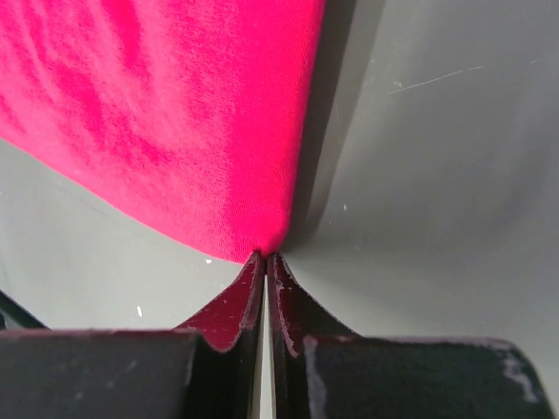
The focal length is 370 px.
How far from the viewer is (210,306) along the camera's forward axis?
0.300 feet

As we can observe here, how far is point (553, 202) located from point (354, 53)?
2.60 inches

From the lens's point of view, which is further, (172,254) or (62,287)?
(62,287)

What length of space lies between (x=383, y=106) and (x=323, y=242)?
5.5 centimetres

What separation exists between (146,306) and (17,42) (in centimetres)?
15.4

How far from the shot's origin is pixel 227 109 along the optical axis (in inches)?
4.98

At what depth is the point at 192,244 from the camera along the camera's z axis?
163 mm

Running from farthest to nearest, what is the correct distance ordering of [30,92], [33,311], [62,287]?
[33,311] > [62,287] > [30,92]

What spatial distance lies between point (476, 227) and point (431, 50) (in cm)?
5.1

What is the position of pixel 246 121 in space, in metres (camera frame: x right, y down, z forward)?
(-0.011, -0.030, 0.125)

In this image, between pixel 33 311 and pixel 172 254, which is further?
pixel 33 311

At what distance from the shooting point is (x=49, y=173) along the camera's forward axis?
21.9 cm

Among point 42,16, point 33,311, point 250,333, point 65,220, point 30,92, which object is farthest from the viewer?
point 33,311

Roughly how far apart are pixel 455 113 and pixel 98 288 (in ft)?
0.797

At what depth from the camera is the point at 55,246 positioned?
0.259 metres

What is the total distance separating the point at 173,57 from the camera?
0.416ft

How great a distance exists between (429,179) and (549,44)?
42mm

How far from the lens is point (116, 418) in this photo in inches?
1.15

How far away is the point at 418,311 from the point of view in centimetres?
13.2

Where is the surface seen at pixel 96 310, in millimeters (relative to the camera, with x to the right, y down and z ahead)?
(-134, 74, 271)

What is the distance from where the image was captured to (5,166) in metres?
0.245

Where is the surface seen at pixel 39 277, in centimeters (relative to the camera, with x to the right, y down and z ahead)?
(-19.6, 5.6, 30.1)

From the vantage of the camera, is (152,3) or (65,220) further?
(65,220)
